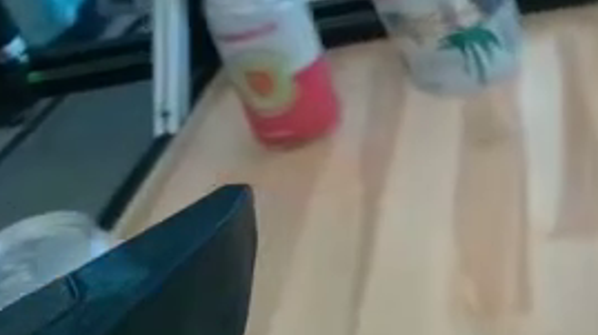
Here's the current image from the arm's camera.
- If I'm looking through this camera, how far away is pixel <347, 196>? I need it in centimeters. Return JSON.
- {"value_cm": 45.2}
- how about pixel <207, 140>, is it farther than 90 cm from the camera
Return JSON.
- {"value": false}
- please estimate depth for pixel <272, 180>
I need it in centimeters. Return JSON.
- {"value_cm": 49.4}
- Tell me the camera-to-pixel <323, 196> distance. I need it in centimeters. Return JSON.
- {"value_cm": 46.0}
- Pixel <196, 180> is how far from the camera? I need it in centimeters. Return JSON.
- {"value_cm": 52.5}
